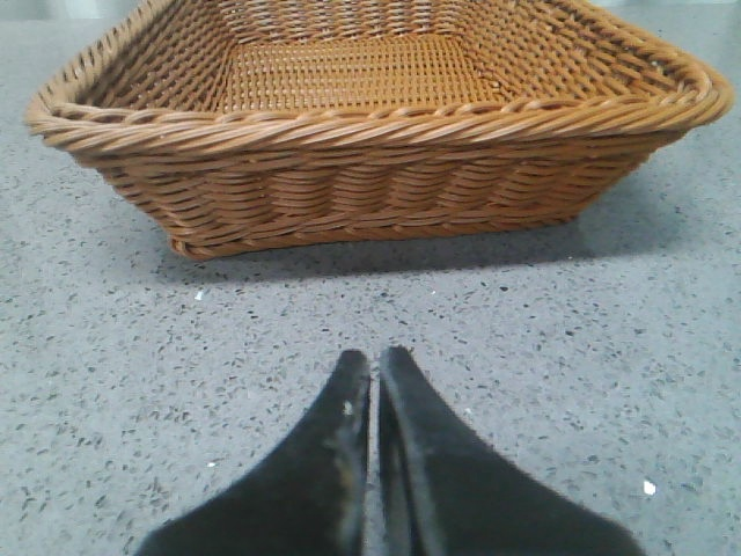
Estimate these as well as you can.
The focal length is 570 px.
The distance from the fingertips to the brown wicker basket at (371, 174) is 4.1 in.
